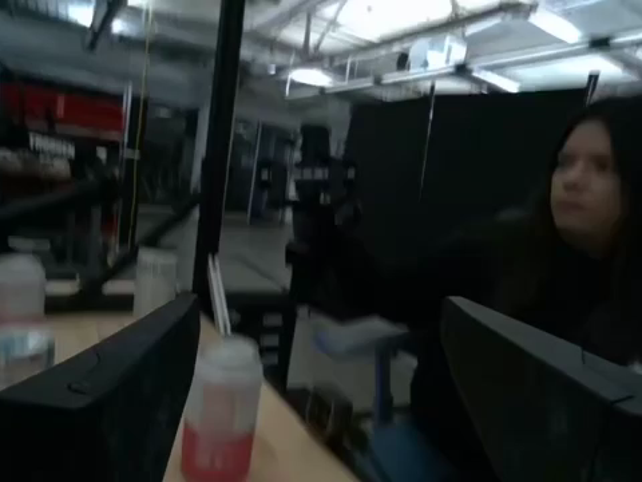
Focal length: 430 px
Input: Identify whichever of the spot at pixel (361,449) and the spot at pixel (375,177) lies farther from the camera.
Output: The spot at pixel (375,177) is more distant.
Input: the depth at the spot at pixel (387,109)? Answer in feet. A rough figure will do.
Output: It's 10 feet away.
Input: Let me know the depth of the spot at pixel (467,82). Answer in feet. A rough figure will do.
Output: The depth is 14 feet.
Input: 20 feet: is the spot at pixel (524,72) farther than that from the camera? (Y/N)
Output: N
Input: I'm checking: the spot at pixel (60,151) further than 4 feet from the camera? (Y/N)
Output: N
